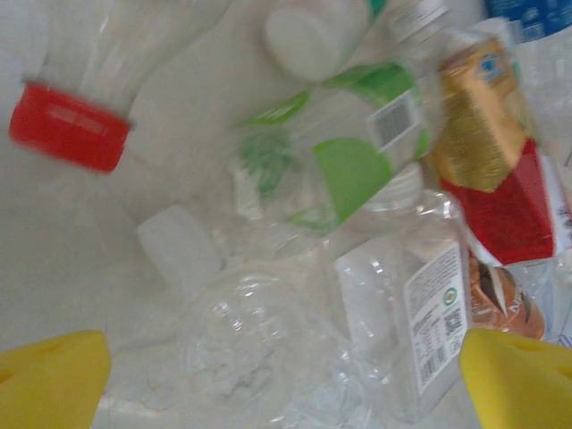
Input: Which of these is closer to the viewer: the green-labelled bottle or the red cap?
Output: red cap
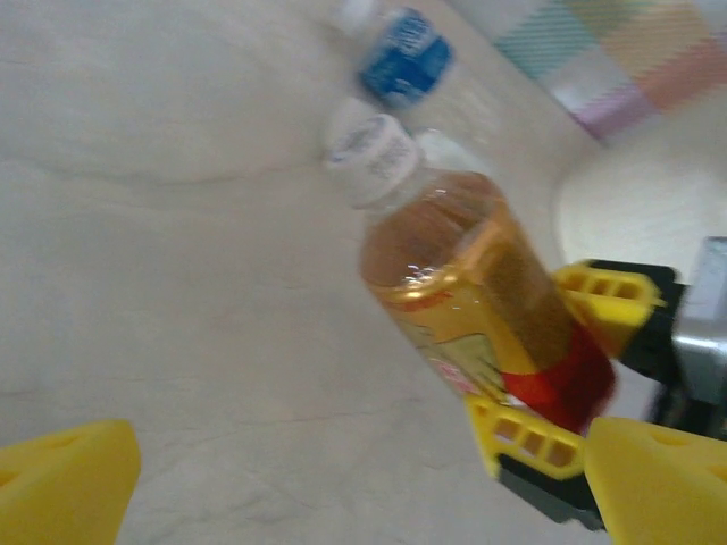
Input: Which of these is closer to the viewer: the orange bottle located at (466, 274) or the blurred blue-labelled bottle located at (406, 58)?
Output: orange bottle
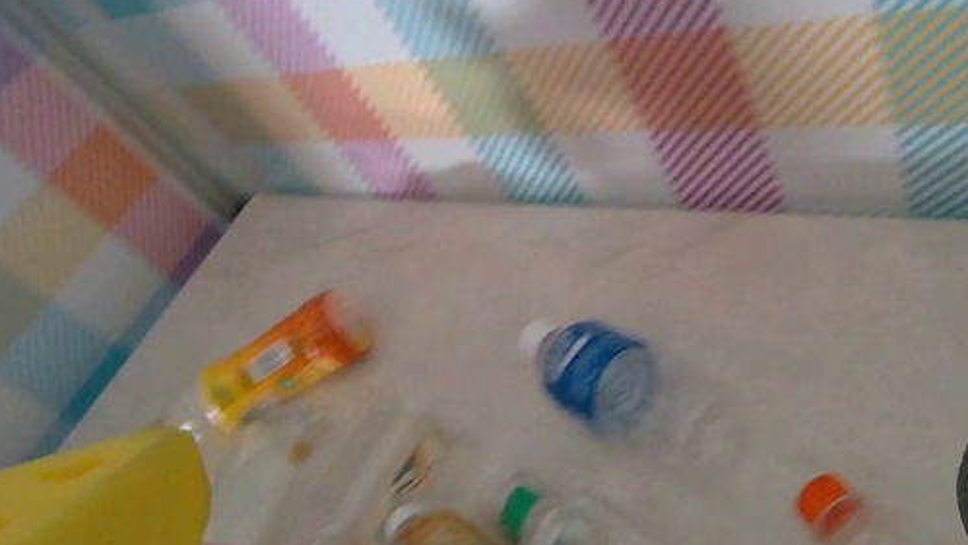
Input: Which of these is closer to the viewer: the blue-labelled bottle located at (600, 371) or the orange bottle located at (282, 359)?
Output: blue-labelled bottle
